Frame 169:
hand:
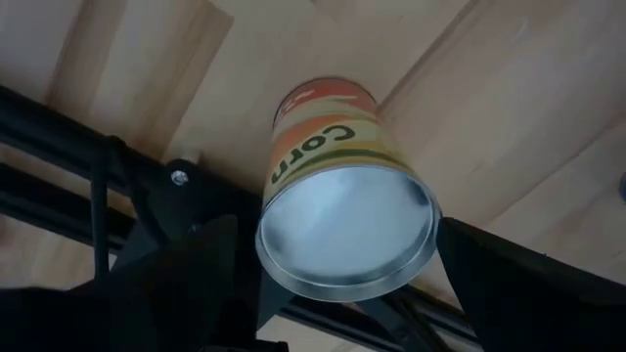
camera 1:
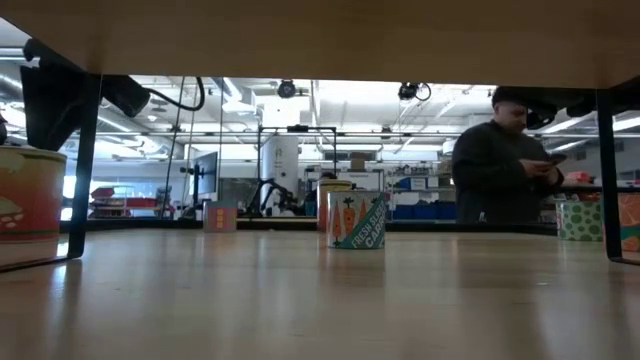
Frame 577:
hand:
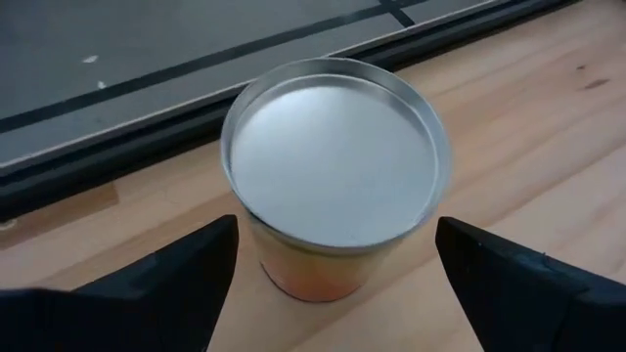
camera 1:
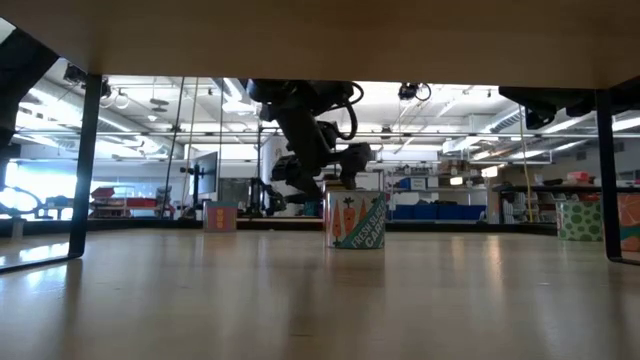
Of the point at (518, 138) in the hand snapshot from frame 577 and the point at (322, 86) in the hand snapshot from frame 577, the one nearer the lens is the point at (322, 86) in the hand snapshot from frame 577.
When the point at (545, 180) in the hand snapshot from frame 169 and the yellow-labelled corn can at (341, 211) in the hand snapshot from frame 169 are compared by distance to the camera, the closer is the yellow-labelled corn can at (341, 211) in the hand snapshot from frame 169.
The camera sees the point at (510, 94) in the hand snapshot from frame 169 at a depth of 0.195 meters.
